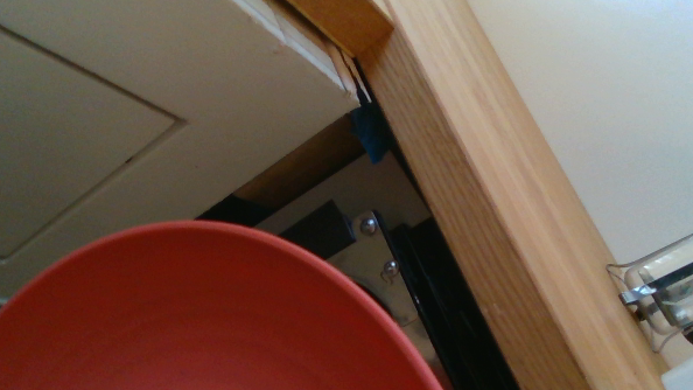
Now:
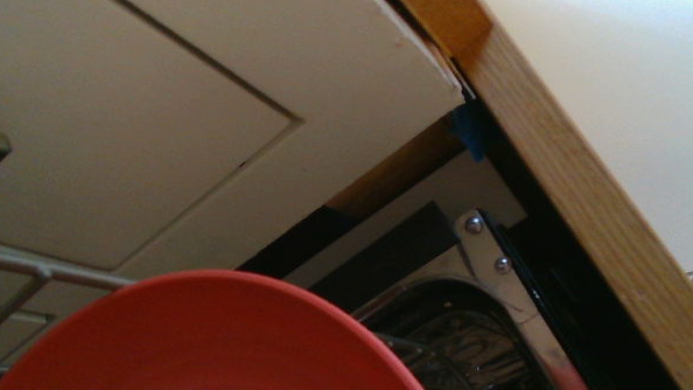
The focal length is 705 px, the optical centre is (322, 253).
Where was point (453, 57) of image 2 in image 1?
[355, 58]
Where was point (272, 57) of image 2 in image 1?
[142, 62]
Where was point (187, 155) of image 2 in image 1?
[66, 151]
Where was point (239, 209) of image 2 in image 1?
[133, 201]
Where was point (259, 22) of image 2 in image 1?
[122, 30]
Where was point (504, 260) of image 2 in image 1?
[393, 264]
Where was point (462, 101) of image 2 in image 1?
[357, 104]
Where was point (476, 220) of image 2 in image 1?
[371, 221]
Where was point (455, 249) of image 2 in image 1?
[350, 249]
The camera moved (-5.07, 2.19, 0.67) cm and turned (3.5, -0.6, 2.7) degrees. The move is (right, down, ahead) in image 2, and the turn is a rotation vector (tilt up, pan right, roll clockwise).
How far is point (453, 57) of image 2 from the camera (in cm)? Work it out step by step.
Match in image 1: (355, 58)
Lens distortion: small
Corrected for the turn = (355, 58) rotated by (-3.5, 0.6, -2.7) degrees = (354, 102)
Shift in x = 354 - 453 = -99 px
Pixels from centre = 354 - 322 = 32 px
Depth = (focal length * move right - pixels from centre * move ahead) / shift = (705 * (-5.07) - 32 * 0.67) / (-99) = (-3574.35 - 21.44) / (-99) = -3595.79 / (-99) = 36.3 cm
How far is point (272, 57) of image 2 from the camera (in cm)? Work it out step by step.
Match in image 1: (142, 62)
Lens distortion: small
Corrected for the turn = (142, 62) rotated by (-3.5, 0.6, -2.7) degrees = (145, 116)
Shift in x = 145 - 272 = -127 px
Pixels from centre = 145 - 322 = -177 px
Depth = (focal length * move right - pixels from centre * move ahead) / shift = (705 * (-5.07) - (-177) * 0.67) / (-127) = (-3574.35 - (-118.59)) / (-127) = -3455.76 / (-127) = 27.2 cm
